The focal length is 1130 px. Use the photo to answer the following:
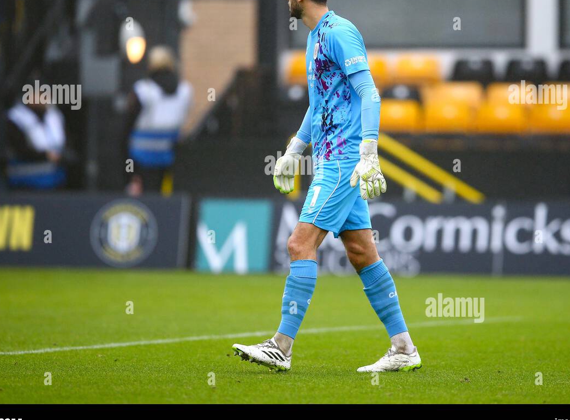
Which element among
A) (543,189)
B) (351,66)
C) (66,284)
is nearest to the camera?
(351,66)

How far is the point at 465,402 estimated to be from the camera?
5.52m

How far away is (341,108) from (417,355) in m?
1.51

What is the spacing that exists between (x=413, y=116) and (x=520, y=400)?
11829 millimetres

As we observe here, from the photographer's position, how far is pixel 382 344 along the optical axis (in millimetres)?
8105

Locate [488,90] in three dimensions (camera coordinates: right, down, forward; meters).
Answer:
(3.36, -1.96, 18.68)

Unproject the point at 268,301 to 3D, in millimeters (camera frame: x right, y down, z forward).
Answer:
(-164, 891, 11049)

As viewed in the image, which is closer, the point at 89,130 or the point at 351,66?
the point at 351,66

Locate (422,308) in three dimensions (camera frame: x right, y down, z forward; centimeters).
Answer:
(130, 93, 1069)

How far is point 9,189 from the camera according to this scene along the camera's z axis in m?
16.0

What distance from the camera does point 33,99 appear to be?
623 inches

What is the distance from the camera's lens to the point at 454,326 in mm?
9358

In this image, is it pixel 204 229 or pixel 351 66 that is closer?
pixel 351 66

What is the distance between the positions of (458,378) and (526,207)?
26.2 feet

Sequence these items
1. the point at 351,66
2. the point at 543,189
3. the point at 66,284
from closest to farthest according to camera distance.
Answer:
the point at 351,66 → the point at 66,284 → the point at 543,189

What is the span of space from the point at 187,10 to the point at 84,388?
11.9 metres

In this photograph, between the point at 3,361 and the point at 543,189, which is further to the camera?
the point at 543,189

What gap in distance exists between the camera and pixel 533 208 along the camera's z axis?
14.0 meters

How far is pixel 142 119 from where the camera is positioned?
15725mm

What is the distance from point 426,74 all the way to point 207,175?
242 inches

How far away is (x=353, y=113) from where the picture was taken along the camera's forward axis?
21.4 ft

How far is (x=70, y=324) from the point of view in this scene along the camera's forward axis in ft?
29.6

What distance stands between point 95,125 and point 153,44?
159 centimetres
